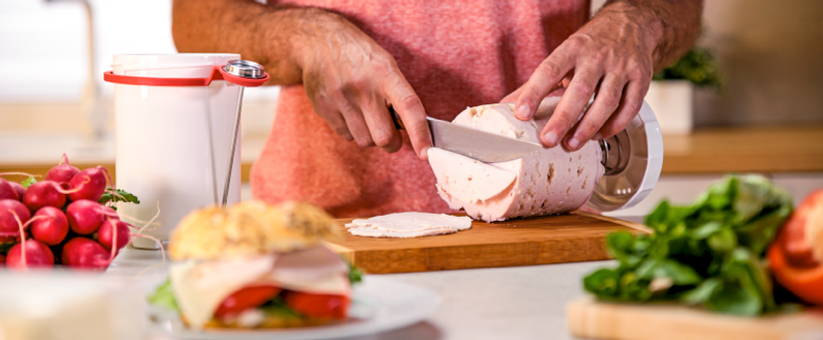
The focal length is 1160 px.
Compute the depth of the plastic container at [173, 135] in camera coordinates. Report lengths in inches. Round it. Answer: 35 in
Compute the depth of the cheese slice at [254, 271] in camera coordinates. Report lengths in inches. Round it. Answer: 25 in
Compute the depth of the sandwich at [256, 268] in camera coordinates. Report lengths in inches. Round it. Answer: 25 in
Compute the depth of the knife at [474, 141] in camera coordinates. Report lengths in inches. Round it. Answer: 40 in
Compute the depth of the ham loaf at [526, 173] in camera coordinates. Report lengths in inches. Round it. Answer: 39 in
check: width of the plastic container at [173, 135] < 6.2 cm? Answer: no
